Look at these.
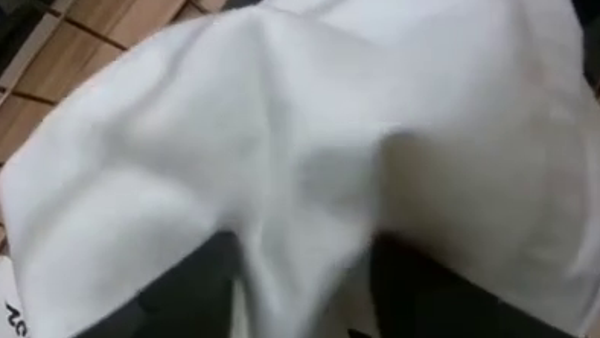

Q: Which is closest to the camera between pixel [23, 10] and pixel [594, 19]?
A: pixel [594, 19]
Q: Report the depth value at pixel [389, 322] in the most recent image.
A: approx. 9.5 centimeters
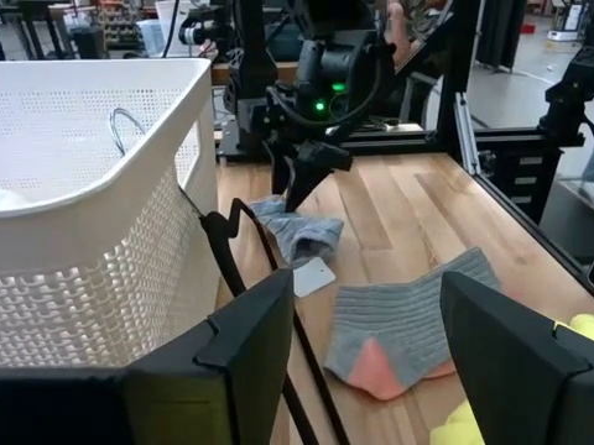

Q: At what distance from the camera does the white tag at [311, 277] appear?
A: approx. 44.0 centimeters
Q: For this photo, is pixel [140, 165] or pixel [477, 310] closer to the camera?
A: pixel [477, 310]
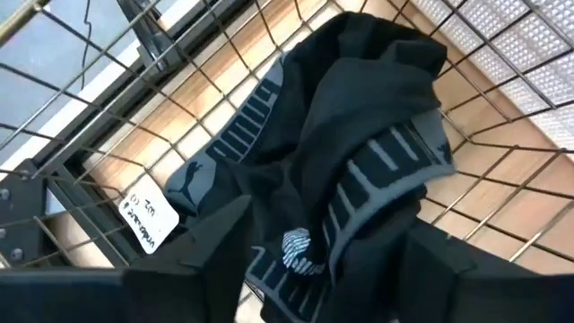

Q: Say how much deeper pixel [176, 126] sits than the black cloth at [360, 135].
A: approx. 14.0 centimeters
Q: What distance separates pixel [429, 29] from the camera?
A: approx. 21.2 centimeters
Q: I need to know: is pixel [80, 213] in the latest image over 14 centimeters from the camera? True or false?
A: true
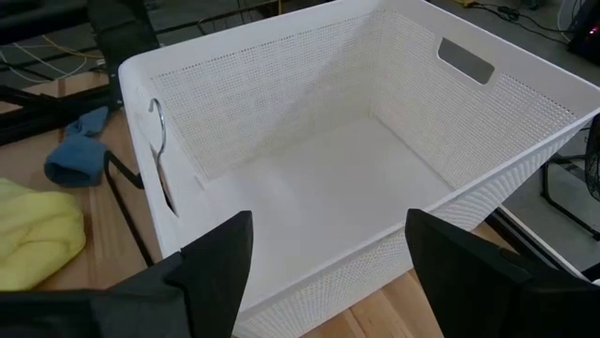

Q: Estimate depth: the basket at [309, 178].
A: approx. 47.6 centimeters
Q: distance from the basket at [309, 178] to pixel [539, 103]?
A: approx. 29.9 centimeters
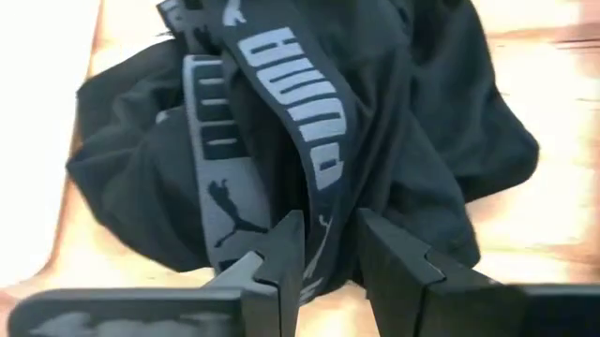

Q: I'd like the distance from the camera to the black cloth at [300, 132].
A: approx. 10.5 centimeters
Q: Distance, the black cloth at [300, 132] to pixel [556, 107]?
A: approx. 13.3 centimeters
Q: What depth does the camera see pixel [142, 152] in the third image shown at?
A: approx. 23.2 centimeters
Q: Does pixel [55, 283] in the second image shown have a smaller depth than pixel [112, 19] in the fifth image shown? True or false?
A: true
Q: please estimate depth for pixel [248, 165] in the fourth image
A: approx. 49.5 centimeters
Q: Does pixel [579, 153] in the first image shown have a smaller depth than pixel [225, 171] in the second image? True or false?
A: true
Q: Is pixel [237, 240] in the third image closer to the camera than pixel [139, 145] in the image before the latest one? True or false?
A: true
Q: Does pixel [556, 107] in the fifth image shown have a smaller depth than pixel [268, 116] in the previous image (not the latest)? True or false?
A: true
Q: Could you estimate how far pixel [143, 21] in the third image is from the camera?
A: approx. 21.2 centimeters
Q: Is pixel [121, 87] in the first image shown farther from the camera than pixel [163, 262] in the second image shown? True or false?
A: false
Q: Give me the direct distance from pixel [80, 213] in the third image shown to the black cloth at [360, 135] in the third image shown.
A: approx. 22.7 centimeters
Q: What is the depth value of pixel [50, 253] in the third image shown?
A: approx. 21.8 centimeters
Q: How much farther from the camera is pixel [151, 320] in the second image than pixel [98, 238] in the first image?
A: 9.0 centimeters
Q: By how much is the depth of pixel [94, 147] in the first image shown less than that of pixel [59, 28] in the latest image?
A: 7.3 centimeters
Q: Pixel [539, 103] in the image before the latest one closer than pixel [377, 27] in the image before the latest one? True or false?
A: true
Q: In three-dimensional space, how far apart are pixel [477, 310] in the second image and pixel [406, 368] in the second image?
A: approx. 26.2 centimeters
